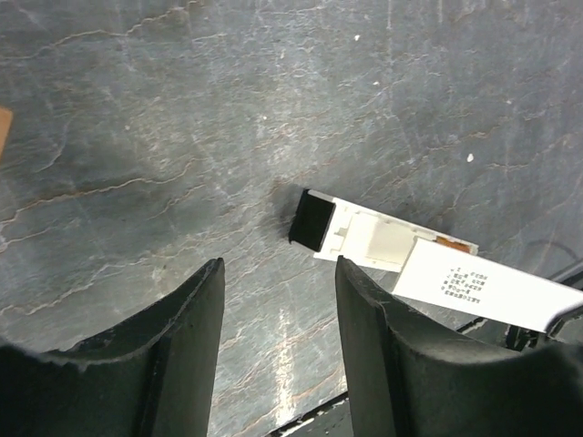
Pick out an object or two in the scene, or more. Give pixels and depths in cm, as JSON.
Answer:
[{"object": "labelled cover", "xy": [485, 286], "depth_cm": 18.9}]

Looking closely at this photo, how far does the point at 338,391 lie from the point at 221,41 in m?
0.22

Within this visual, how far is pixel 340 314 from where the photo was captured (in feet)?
0.44

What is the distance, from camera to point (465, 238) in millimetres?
305

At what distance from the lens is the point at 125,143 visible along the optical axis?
0.14m

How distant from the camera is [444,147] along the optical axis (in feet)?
0.84

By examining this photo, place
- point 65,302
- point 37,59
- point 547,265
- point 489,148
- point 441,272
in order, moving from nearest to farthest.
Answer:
1. point 37,59
2. point 65,302
3. point 441,272
4. point 489,148
5. point 547,265

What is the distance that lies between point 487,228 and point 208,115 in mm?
258

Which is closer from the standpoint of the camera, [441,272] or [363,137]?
[441,272]

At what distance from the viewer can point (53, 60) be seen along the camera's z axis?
121 mm

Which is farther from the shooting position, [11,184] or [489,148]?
[489,148]

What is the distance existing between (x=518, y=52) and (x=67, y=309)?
0.32 m

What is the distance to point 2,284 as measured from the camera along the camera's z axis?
0.13 metres

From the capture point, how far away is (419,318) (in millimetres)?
92

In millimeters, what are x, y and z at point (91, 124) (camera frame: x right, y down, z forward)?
(-68, -32, 132)

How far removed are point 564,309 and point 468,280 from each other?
0.07 metres

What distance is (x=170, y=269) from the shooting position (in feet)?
0.54

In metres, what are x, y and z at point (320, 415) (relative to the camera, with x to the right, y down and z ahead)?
(0.019, 0.128, 0.254)
